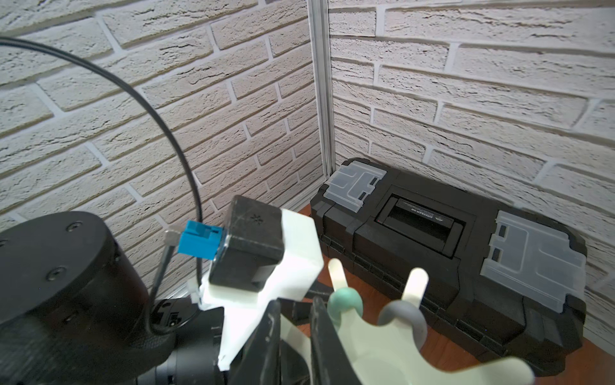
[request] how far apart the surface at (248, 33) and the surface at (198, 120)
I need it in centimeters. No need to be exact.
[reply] around 20 centimetres
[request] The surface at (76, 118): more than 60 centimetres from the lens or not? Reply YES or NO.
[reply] NO
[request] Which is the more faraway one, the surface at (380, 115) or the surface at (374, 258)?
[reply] the surface at (380, 115)
